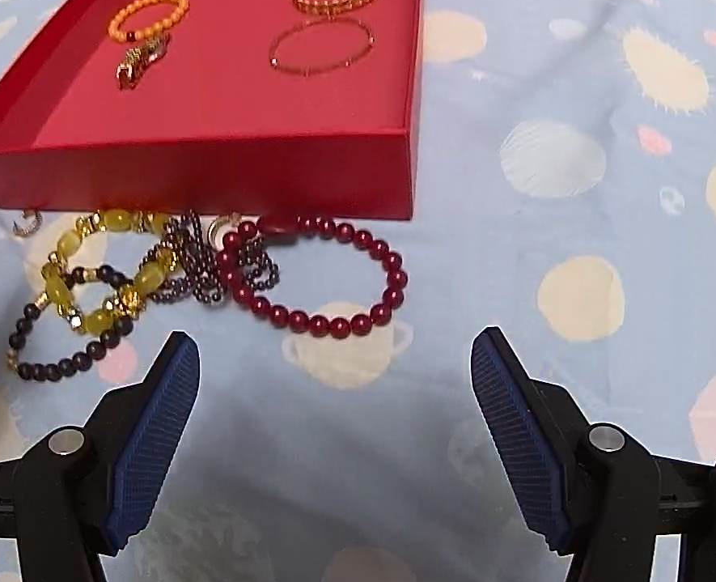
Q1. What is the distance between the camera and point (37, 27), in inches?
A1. ~14 inches

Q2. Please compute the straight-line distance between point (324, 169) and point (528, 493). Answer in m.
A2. ~0.13 meters

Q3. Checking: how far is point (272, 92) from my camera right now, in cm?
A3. ~25 centimeters

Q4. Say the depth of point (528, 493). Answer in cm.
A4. ~8 centimeters

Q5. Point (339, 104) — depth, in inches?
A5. ~9 inches

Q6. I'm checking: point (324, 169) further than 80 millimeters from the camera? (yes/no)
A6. Yes

